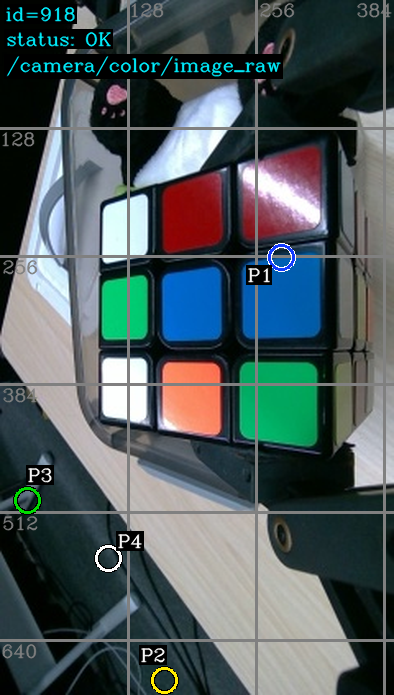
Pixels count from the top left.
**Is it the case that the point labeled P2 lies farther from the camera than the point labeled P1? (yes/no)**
yes

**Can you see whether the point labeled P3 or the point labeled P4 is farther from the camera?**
the point labeled P3

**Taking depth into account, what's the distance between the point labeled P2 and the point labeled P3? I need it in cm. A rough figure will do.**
105 centimetres

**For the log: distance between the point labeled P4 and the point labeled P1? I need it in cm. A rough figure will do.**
183 centimetres

